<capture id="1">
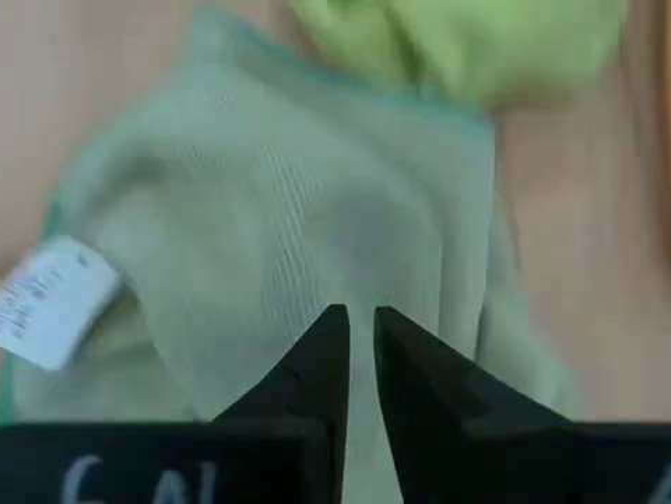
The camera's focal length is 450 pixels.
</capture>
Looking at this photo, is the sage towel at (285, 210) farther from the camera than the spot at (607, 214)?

No

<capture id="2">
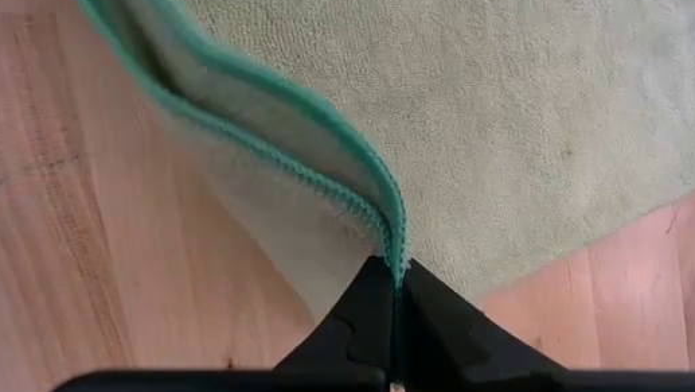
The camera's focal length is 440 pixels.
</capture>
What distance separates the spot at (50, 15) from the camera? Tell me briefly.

The spot at (50, 15) sits 0.138 m from the camera.

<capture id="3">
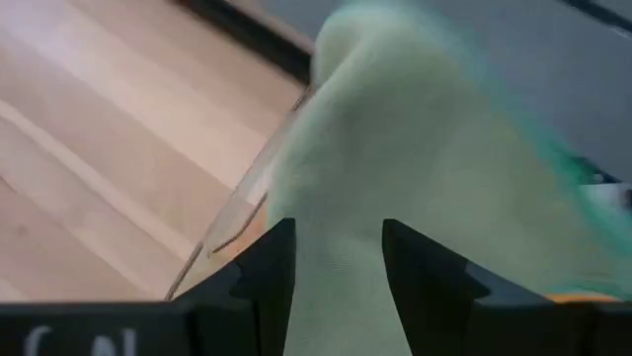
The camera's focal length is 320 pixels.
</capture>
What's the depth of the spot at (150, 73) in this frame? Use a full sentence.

The distance from the camera to the spot at (150, 73) is 0.263 m.

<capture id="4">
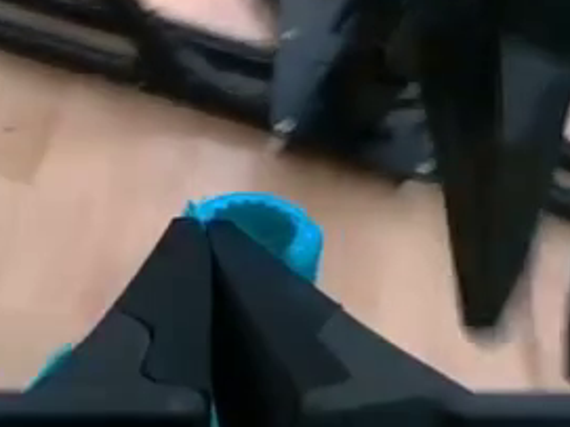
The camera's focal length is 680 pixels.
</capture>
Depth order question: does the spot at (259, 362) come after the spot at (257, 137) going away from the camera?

No

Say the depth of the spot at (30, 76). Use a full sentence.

The photo places the spot at (30, 76) at a depth of 0.474 m.

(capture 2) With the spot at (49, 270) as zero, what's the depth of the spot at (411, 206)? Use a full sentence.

The depth gap between the spot at (49, 270) and the farther spot at (411, 206) is 0.059 m.

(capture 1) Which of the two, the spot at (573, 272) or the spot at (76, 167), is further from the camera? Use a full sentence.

Depth comparison of the spot at (573, 272) and the spot at (76, 167): the farther is the spot at (573, 272).

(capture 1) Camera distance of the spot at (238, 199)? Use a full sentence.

The camera is separated from the spot at (238, 199) by 0.155 m.

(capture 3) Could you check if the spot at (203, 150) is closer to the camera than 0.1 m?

No

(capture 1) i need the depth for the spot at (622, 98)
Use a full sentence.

The range from the camera to the spot at (622, 98) is 0.236 m.

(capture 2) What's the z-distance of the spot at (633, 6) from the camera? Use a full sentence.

In camera coordinates, the spot at (633, 6) has a depth of 0.269 m.

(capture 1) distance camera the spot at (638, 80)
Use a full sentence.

Measured from the camera, the spot at (638, 80) is 0.237 m away.

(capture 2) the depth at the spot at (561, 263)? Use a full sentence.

Along the camera's viewing axis, the spot at (561, 263) is 0.241 m out.

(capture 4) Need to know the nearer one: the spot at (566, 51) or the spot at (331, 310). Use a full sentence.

Looking at the spot at (566, 51) and the spot at (331, 310), the camera sits closer to the spot at (331, 310).

